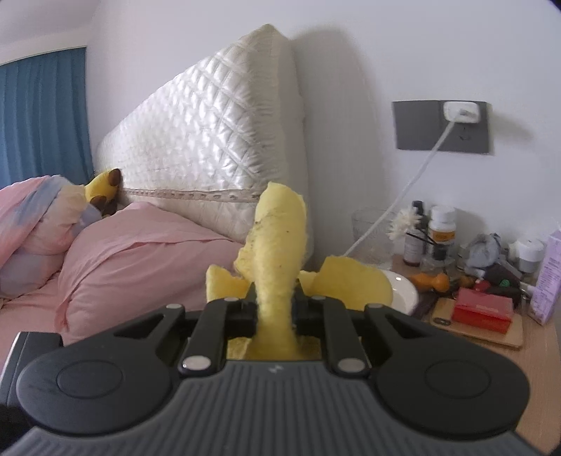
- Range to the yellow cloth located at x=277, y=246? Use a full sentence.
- The depth of the yellow cloth located at x=277, y=246 is 123 millimeters.
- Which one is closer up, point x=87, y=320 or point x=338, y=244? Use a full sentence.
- Checking point x=87, y=320 against point x=338, y=244, the one with less depth is point x=87, y=320.
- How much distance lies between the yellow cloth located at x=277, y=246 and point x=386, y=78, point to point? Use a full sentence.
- distance from the yellow cloth located at x=277, y=246 to point x=386, y=78 is roughly 415 millimeters
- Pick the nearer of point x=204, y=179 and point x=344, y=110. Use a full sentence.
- Comparing point x=204, y=179 and point x=344, y=110, the smaller distance from the camera belongs to point x=344, y=110.
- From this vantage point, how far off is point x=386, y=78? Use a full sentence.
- In camera coordinates, point x=386, y=78 has a depth of 374 millimeters.
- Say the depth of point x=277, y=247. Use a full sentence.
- Relative to the camera, point x=277, y=247 sits at a depth of 123 millimeters.
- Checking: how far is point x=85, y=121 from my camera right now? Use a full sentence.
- Point x=85, y=121 has a depth from the camera of 2015 millimeters.
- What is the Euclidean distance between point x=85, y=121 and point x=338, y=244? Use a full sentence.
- A string stretched from point x=85, y=121 to point x=338, y=244 would measure 2752 millimeters.
